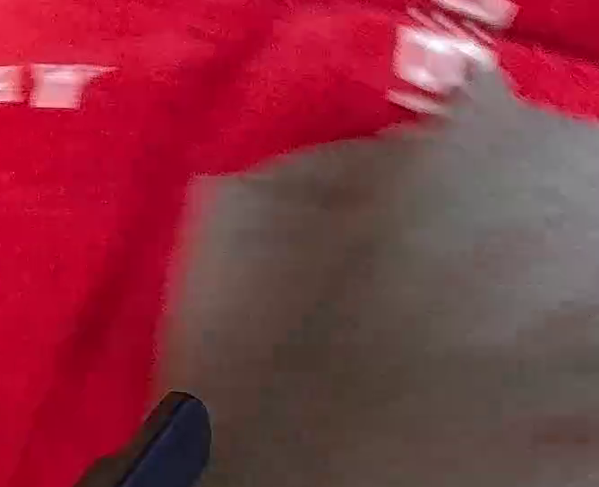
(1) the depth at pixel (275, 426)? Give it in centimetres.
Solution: 14.5 cm
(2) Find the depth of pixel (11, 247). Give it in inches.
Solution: 7.7 in
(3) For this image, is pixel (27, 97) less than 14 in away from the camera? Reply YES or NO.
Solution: YES
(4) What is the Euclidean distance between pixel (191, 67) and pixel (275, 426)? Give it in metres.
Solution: 0.175 m
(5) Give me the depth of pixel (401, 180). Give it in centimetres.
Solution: 17.6 cm
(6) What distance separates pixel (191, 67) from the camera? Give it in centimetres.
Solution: 25.1 cm
